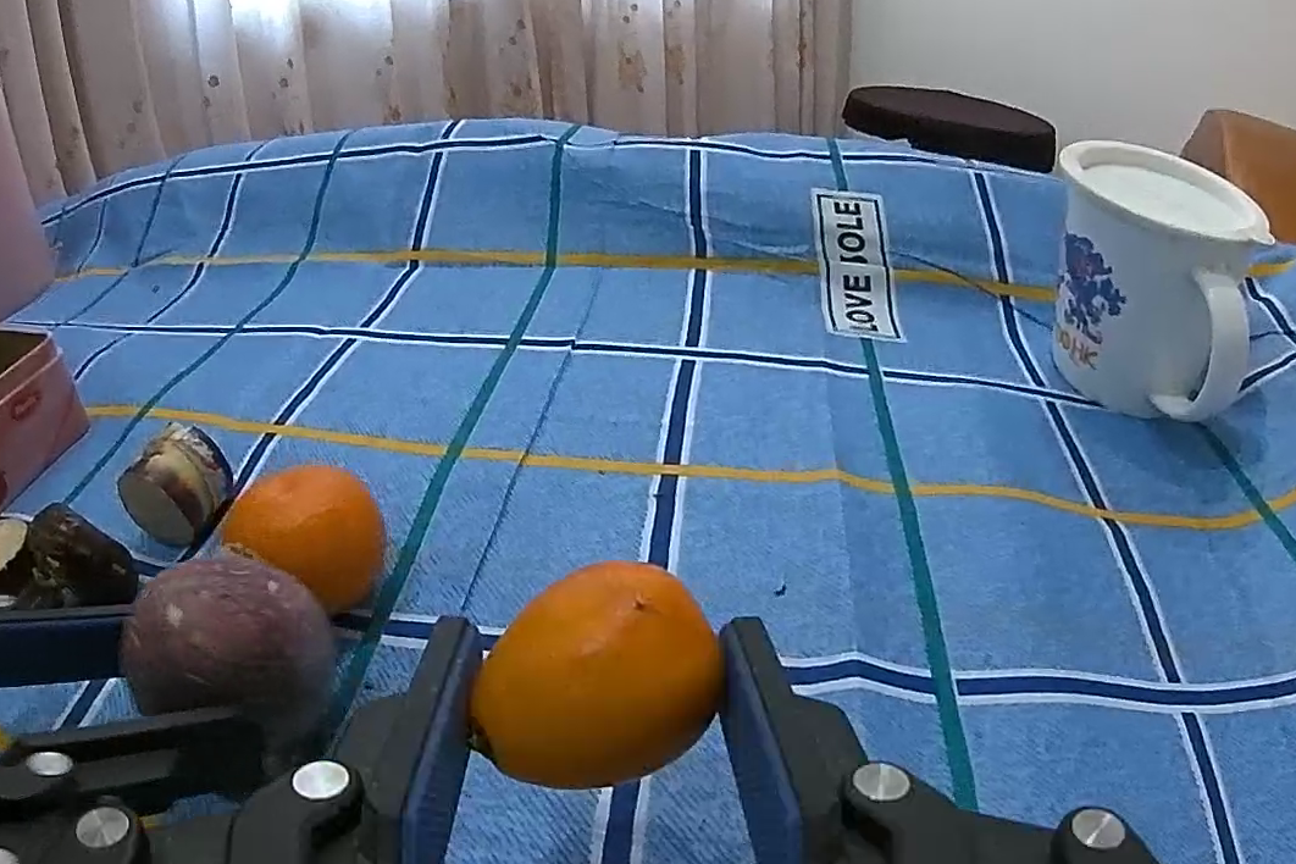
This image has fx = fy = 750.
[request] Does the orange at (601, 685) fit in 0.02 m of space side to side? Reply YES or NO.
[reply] NO
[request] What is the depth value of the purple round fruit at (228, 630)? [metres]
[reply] It's 0.138 m away.
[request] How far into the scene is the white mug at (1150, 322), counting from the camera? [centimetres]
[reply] The camera is 23.1 cm from the white mug at (1150, 322).
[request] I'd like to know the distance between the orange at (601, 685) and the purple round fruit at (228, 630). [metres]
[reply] Close to 0.085 m.
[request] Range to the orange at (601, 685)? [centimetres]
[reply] Depth: 9.9 cm.
